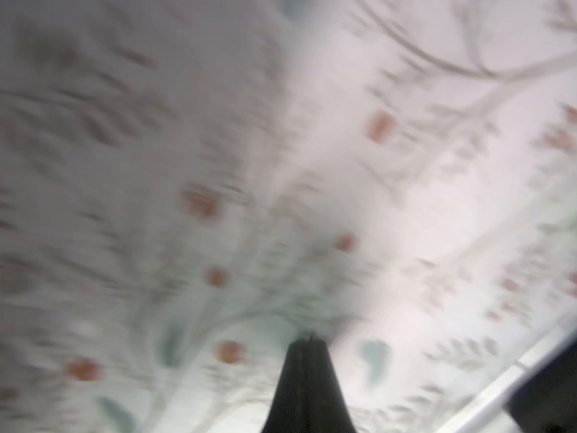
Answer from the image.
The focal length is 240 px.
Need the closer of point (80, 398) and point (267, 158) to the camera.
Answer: Comparing point (80, 398) and point (267, 158), the smaller distance from the camera belongs to point (267, 158).
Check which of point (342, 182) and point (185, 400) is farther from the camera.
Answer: In this photo, of point (342, 182) and point (185, 400), the more distant one is point (185, 400).
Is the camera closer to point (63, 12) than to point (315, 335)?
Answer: Yes
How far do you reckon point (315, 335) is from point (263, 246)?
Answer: Between point (315, 335) and point (263, 246), the distance is 1.5 in.
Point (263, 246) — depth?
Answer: From the lens, point (263, 246) is about 3.2 in away.
